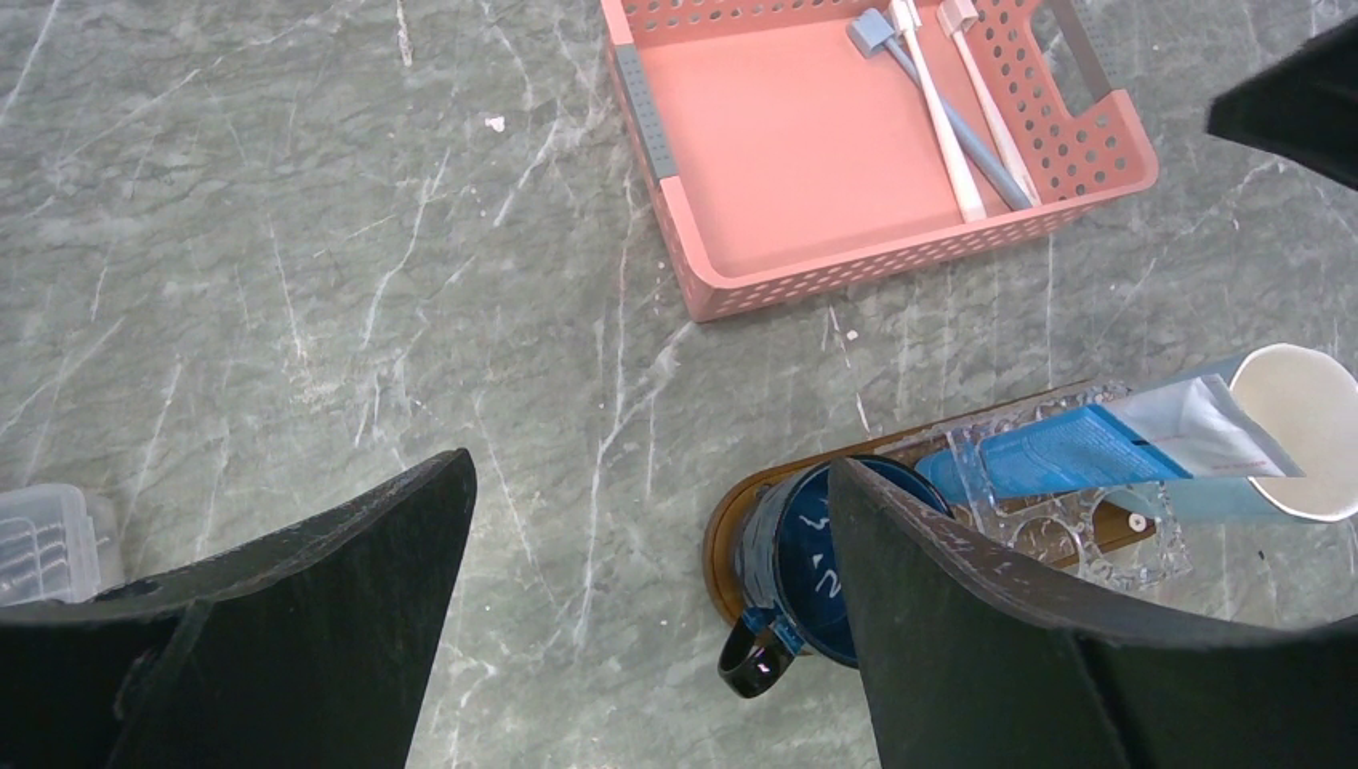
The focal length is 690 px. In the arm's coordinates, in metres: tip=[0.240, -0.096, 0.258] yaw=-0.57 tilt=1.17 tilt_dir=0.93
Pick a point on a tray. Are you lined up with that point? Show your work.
Tray: pixel (716, 537)
Spot straight below the gripper: (583, 540)
Offset right in the picture ≈ 0.068 m
Offset up in the picture ≈ 0.002 m
Picture right, in the arm's axes = (cos(yaw), sin(yaw)) = (cos(-0.57), sin(-0.57)) = (0.842, -0.540)
Picture up, in the arm's axes = (-sin(yaw), cos(yaw)) = (0.540, 0.842)
Move = offset right × picture right + offset up × picture up = 0.068 × (0.842, -0.540) + 0.002 × (0.540, 0.842) = (0.058, -0.035) m
Goal = tip + move = (0.240, -0.096) + (0.058, -0.035) = (0.298, -0.131) m
Length of the move = √(0.058² + (-0.035)²) = 0.068 m
Lined up (within 0.02 m)? 0.068 ≥ 0.02, so no
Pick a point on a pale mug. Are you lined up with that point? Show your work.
Pale mug: pixel (1305, 425)
Spot straight below the gripper: (583, 540)
Offset right in the picture ≈ 0.341 m
Offset up in the picture ≈ 0.056 m
Picture right, in the arm's axes = (cos(yaw), sin(yaw)) = (cos(-0.57), sin(-0.57)) = (0.842, -0.540)
Picture up, in the arm's axes = (-sin(yaw), cos(yaw)) = (0.540, 0.842)
Move = offset right × picture right + offset up × picture up = 0.341 × (0.842, -0.540) + 0.056 × (0.540, 0.842) = (0.317, -0.137) m
Goal = tip + move = (0.240, -0.096) + (0.317, -0.137) = (0.557, -0.233) m
Length of the move = √(0.317² + (-0.137)²) = 0.345 m
Lined up (within 0.02 m)? 0.345 ≥ 0.02, so no
